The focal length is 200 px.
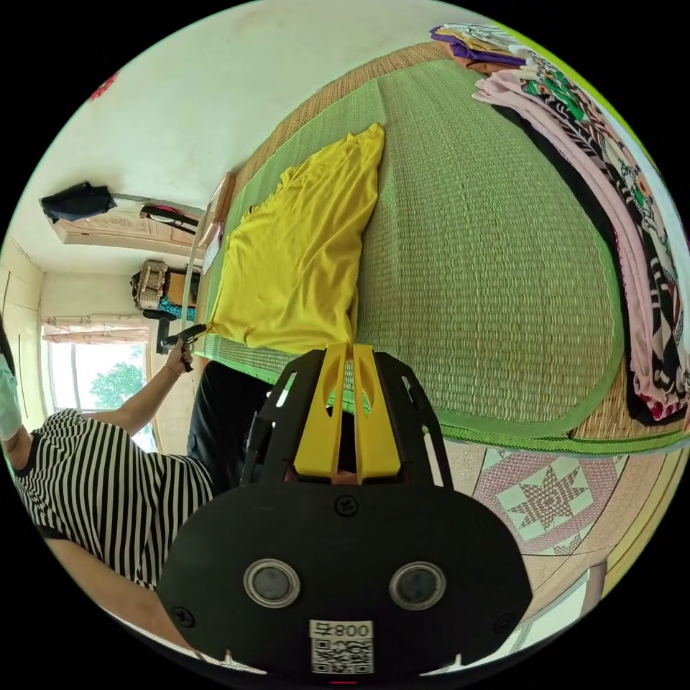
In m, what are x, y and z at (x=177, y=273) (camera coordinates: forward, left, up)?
(1.946, 2.232, 1.014)

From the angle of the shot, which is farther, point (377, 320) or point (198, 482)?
point (198, 482)

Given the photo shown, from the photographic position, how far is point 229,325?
1.539 ft

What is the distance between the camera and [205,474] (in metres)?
0.374

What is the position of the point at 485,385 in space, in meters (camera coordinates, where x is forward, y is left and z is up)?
(0.141, -0.112, -0.028)

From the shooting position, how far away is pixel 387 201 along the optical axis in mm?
203

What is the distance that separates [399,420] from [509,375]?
121 mm

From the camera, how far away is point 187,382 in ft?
8.012

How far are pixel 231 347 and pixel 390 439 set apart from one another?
0.550 metres

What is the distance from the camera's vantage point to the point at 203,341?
0.783 metres

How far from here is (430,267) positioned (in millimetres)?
177

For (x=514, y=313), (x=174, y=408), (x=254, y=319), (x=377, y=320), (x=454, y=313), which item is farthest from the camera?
(x=174, y=408)

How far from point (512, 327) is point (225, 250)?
0.869 m

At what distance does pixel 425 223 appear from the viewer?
7.00 inches

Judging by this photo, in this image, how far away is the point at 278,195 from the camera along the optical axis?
36.3cm

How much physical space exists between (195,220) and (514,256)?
1.708 m

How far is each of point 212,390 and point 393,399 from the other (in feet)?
2.173

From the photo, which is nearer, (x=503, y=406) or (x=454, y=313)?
(x=503, y=406)

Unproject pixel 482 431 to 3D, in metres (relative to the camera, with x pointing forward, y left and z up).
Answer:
(0.138, -0.111, -0.066)

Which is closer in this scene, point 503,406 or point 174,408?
point 503,406

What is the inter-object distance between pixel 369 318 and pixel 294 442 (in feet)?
0.579

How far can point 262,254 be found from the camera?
0.385 m

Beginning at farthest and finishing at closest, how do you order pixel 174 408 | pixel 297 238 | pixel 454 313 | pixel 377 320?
pixel 174 408 > pixel 297 238 > pixel 377 320 > pixel 454 313
